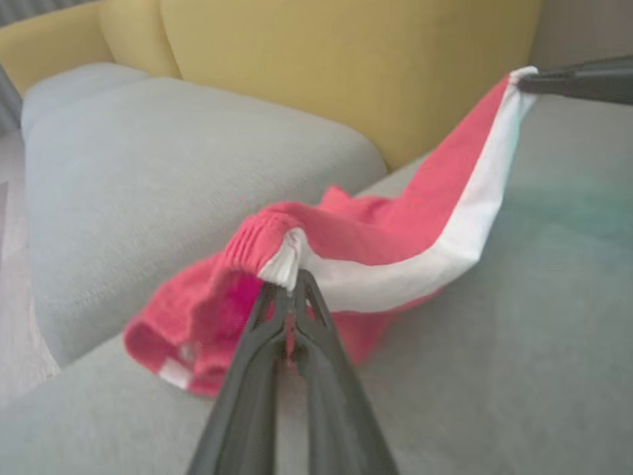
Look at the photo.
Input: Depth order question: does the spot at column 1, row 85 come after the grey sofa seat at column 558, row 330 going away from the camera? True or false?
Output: true
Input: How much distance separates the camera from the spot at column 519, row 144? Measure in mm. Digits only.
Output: 374
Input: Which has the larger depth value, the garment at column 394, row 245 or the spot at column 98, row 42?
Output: spot at column 98, row 42
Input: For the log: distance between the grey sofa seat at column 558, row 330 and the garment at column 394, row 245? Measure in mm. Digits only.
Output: 102
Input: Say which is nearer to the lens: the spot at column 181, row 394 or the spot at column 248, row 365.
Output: spot at column 248, row 365
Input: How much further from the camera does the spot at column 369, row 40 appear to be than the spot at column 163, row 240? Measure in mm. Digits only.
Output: 137
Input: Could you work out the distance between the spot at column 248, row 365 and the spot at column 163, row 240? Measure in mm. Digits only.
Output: 358
